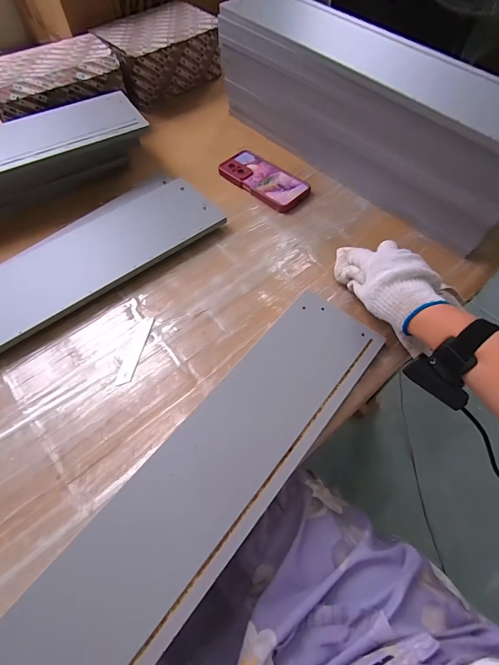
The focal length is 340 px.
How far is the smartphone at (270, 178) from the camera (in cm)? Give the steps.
Edges: (226, 160), (301, 203)
Real size across the view ≈ 15.7 cm
Apparent size = √((301 − 226)² + (203 − 160)²) = 86 px
Depth = focal length × real size / apparent size = 340 × 15.7 / 86 = 62.1 cm
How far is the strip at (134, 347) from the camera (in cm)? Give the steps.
Edges: (147, 318), (120, 386)
Real size across the view ≈ 9.6 cm
Apparent size = √((147 − 120)² + (386 − 318)²) = 73 px
Depth = focal length × real size / apparent size = 340 × 9.6 / 73 = 44.7 cm
